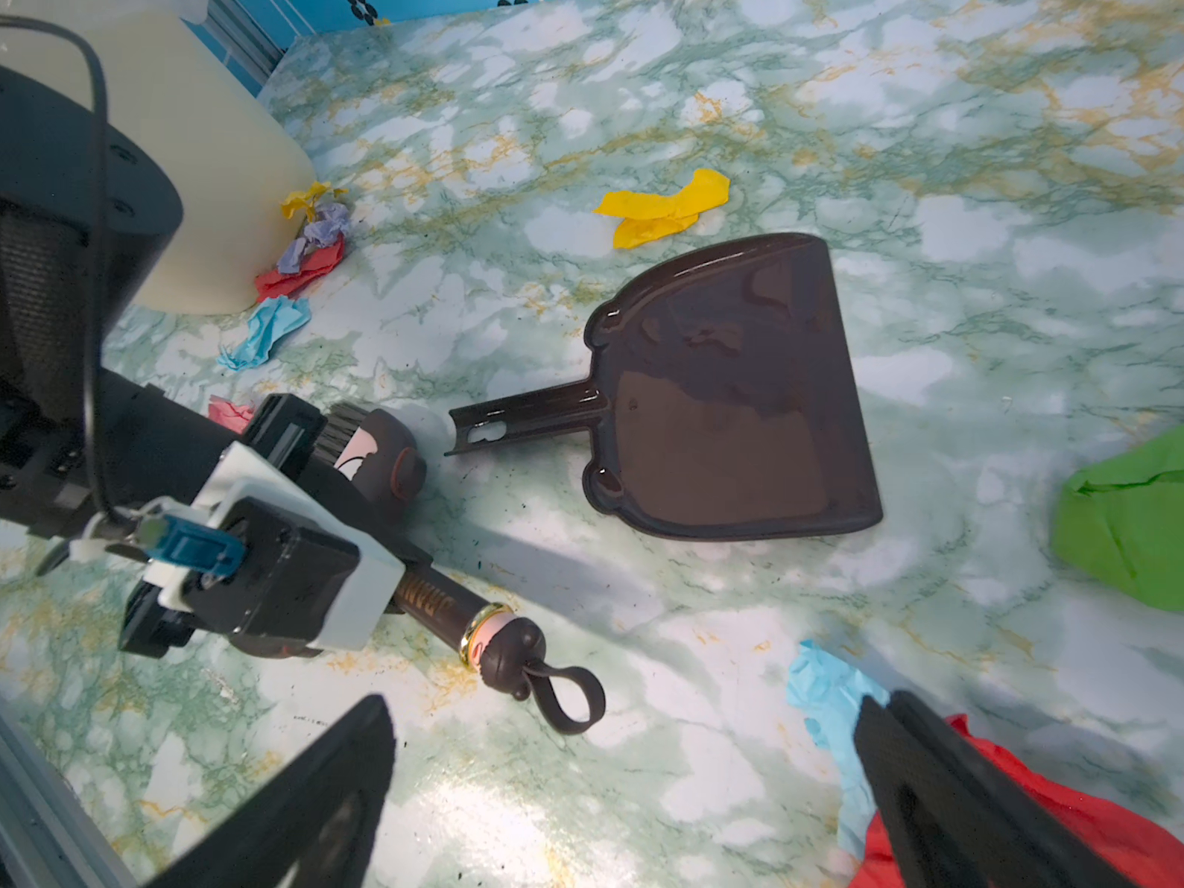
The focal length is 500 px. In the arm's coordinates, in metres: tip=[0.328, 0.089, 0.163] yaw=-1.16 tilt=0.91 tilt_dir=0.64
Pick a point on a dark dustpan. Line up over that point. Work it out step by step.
Dark dustpan: pixel (729, 389)
Spot straight below the gripper: (726, 685)
Offset right in the image ≈ 0.014 m
Offset up in the image ≈ 0.141 m
Image right, in the arm's axes = (cos(yaw), sin(yaw)) = (cos(-1.16), sin(-1.16)) = (0.399, -0.917)
Image up, in the arm's axes = (-sin(yaw), cos(yaw)) = (0.917, 0.399)
Move = offset right * image right + offset up * image up = 0.014 * (0.399, -0.917) + 0.141 * (0.917, 0.399) = (0.135, 0.043) m
Goal = tip + move = (0.328, 0.089) + (0.135, 0.043) = (0.463, 0.132) m
Distance to move = sqrt(0.135^2 + 0.043^2) = 0.142 m
Already lined up (within 0.02 m)? 0.142 >= 0.02, so no
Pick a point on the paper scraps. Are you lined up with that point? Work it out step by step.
Paper scraps: pixel (659, 210)
Spot straight below the gripper: (726, 685)
Offset right in the image ≈ -0.019 m
Offset up in the image ≈ 0.266 m
Image right, in the arm's axes = (cos(yaw), sin(yaw)) = (cos(-1.16), sin(-1.16)) = (0.399, -0.917)
Image up, in the arm's axes = (-sin(yaw), cos(yaw)) = (0.917, 0.399)
Move = offset right * image right + offset up * image up = -0.019 * (0.399, -0.917) + 0.266 * (0.917, 0.399) = (0.236, 0.124) m
Goal = tip + move = (0.328, 0.089) + (0.236, 0.124) = (0.564, 0.213) m
Distance to move = sqrt(0.236^2 + 0.124^2) = 0.267 m
Lined up (within 0.02 m)? 0.267 >= 0.02, so no
